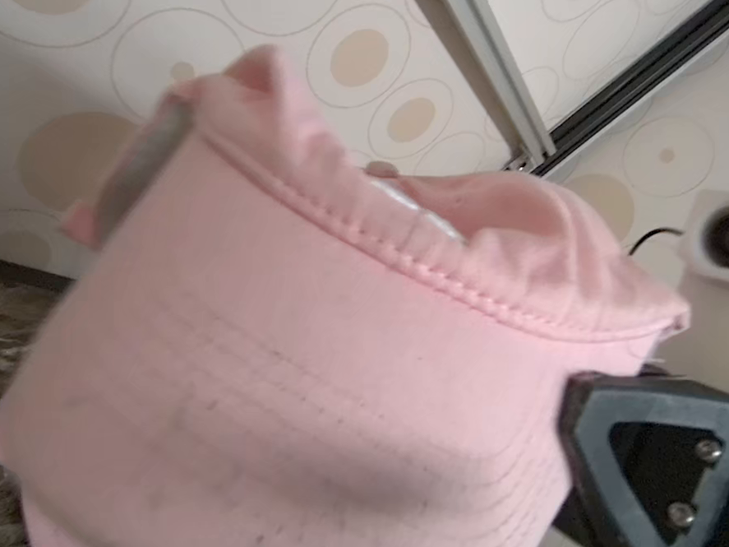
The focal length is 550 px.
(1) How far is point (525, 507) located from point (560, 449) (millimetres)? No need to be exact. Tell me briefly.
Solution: The distance separating point (525, 507) and point (560, 449) is roughly 18 millimetres.
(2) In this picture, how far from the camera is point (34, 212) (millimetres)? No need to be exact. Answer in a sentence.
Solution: The distance between the camera and point (34, 212) comes out to 493 millimetres.
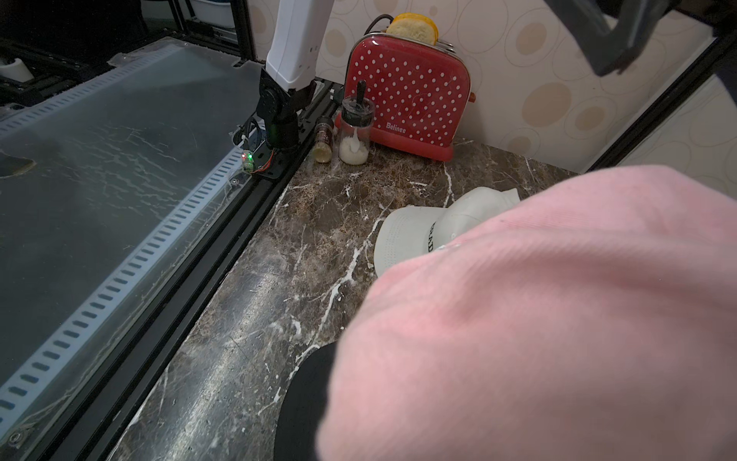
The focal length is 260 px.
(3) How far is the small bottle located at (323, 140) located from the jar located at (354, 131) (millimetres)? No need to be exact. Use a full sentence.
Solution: The distance separating the small bottle located at (323, 140) and the jar located at (354, 131) is roughly 70 millimetres.
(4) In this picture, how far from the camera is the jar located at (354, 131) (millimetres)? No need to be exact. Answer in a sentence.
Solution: The distance between the camera and the jar located at (354, 131) comes out to 495 millimetres.
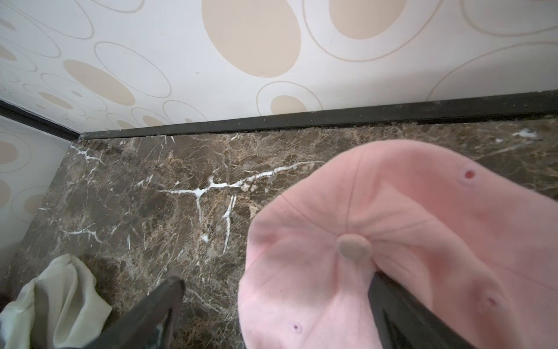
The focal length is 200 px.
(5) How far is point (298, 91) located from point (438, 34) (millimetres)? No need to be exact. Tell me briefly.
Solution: The distance separating point (298, 91) and point (438, 34) is roughly 145 millimetres.
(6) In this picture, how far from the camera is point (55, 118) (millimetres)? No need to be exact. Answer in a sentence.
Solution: The distance between the camera and point (55, 118) comes out to 567 millimetres.
